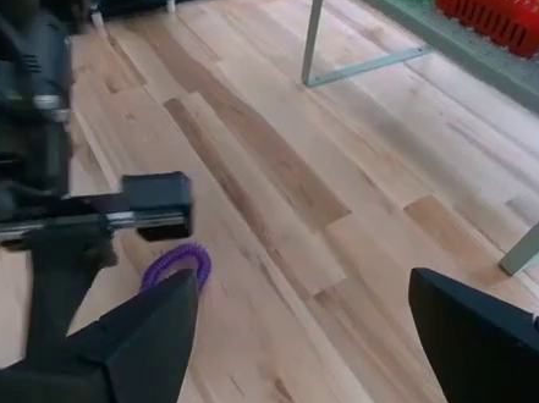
To back the gripper away from the purple coil located at 188,250 along the image's horizontal axis, should it move left or right?
Right

If the gripper moves 30 centimeters forward, will its fingertips overshoot the purple coil located at 188,250?
Yes

